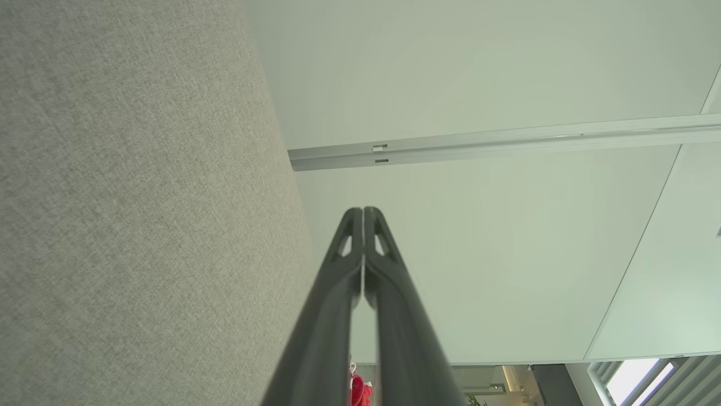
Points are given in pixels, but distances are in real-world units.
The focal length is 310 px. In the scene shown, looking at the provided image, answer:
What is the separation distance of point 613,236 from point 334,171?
0.745 metres

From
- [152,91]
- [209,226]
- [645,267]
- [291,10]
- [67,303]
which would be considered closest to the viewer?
[67,303]

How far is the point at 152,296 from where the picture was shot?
167 mm

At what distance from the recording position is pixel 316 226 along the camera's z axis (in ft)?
2.820

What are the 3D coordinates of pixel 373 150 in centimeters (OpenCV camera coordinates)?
(3.0, -12.2, 71.4)

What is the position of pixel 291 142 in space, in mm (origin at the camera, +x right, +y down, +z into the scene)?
(-163, -144, 727)

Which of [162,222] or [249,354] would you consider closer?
[162,222]

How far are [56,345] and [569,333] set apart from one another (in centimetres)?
127.3

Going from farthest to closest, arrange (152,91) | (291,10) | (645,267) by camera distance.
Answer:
1. (645,267)
2. (291,10)
3. (152,91)

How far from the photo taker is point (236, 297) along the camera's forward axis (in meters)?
0.251

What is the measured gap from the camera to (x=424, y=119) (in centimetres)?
65.9

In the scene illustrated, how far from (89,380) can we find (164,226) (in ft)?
0.270

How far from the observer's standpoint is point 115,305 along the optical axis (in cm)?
14.4

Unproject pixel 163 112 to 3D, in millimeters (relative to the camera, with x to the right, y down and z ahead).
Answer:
(-121, -55, 182)

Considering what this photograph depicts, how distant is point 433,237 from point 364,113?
0.386 m

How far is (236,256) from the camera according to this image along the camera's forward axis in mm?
255

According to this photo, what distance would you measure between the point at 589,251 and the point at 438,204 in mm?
443

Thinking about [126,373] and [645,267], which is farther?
[645,267]

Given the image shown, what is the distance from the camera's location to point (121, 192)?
15.1cm

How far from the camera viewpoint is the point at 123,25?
6.12 inches

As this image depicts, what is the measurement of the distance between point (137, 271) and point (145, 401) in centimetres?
7.1

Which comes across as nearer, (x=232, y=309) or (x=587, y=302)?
(x=232, y=309)

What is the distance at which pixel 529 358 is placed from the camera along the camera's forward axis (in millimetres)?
1110
